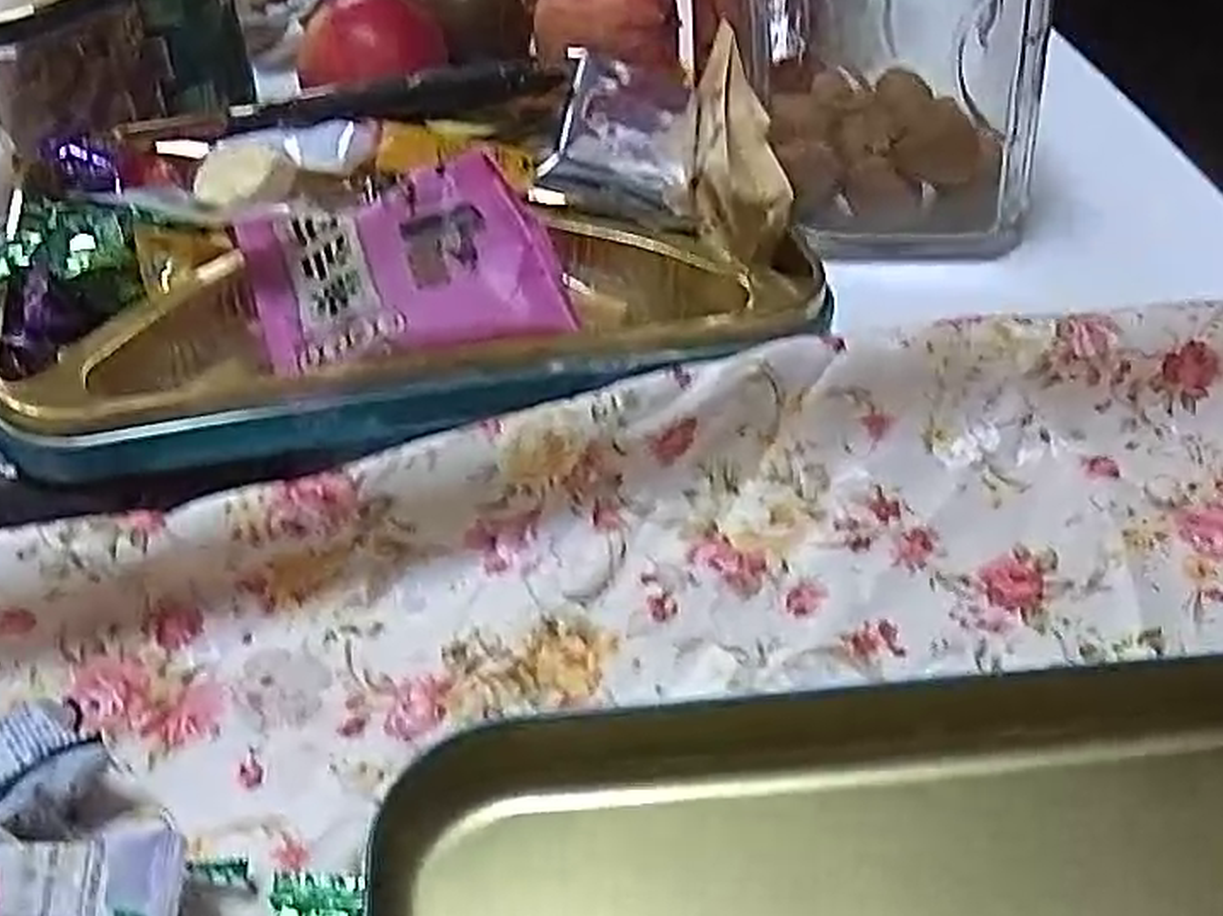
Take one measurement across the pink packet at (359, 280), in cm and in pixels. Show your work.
Real size ≈ 10.3 cm
Edges: (257, 306), (548, 234)
Size in the image = √((548 - 257)² + (306 - 234)²) = 300 px
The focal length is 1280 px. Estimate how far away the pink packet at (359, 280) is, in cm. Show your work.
Depth = focal length · real size / size in the image = 1280 · 10.3 / 300 = 43.9 cm
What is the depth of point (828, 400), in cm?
40.6
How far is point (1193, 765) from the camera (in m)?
0.323
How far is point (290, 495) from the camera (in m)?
0.377
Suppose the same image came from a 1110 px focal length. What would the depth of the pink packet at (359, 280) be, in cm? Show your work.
Depth = focal length · real size / size in the image = 1110 · 10.3 / 300 = 38.1 cm
